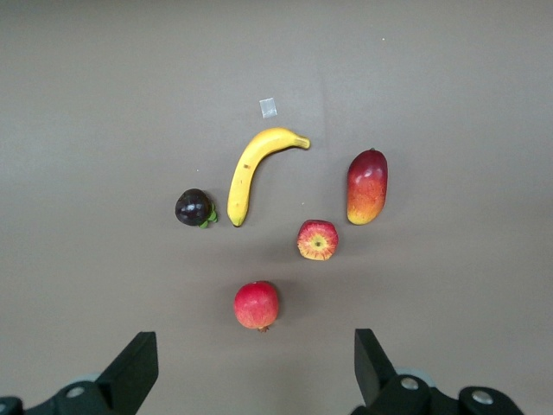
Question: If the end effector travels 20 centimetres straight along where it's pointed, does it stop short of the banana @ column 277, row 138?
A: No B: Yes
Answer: B: Yes

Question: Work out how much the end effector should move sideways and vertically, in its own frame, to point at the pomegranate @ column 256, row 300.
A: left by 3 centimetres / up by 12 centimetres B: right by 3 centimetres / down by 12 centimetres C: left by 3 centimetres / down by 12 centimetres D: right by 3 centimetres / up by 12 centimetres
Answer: C: left by 3 centimetres / down by 12 centimetres

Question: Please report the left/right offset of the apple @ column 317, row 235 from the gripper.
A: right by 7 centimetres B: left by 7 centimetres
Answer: A: right by 7 centimetres

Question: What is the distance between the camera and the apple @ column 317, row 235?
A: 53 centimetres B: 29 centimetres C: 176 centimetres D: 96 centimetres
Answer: A: 53 centimetres

